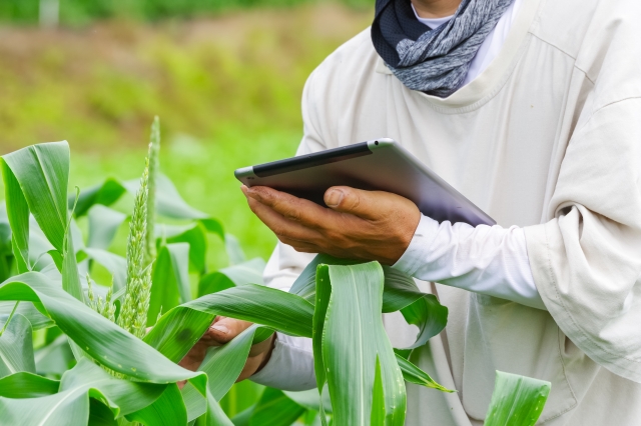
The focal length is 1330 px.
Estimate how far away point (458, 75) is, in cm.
133.8
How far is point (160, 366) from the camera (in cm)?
110.0
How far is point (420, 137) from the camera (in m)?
1.382
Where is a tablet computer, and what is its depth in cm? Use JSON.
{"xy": [367, 176], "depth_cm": 120.4}
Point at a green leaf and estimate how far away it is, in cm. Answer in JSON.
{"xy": [230, 306], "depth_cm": 119.6}
